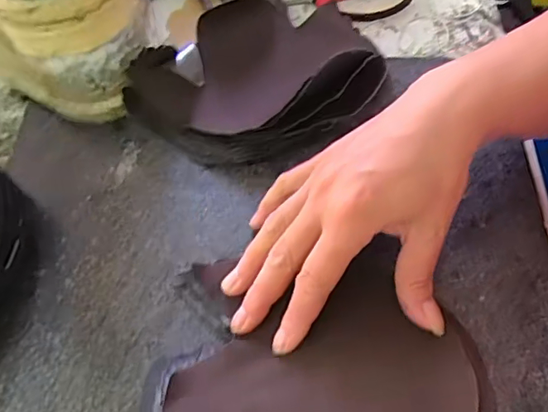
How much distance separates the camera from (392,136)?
280mm

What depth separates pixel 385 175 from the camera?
0.883 feet

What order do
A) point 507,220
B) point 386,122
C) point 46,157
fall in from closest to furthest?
1. point 386,122
2. point 507,220
3. point 46,157

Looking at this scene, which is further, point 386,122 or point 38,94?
point 38,94

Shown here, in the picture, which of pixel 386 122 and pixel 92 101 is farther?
pixel 92 101

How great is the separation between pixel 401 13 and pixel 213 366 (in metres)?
0.361

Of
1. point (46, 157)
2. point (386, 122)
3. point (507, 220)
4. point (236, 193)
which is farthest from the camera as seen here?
point (46, 157)

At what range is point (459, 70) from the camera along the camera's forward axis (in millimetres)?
292

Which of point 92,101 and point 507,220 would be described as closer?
point 507,220

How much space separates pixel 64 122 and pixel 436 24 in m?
0.341

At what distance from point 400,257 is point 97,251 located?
210mm

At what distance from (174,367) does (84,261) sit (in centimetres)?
11.4

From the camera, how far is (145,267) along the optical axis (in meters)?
0.354

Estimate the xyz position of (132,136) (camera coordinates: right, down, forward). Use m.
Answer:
(-0.114, -0.056, 0.420)

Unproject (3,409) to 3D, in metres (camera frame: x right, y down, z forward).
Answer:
(-0.161, 0.121, 0.314)

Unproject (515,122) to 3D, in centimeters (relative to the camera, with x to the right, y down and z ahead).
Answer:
(14.0, -4.8, 28.6)

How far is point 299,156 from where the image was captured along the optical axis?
376mm

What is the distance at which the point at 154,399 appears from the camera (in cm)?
28.0

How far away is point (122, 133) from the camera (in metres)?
0.424

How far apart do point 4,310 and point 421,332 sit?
272 mm

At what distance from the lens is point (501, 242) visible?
0.331 m

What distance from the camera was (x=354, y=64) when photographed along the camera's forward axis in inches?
14.68
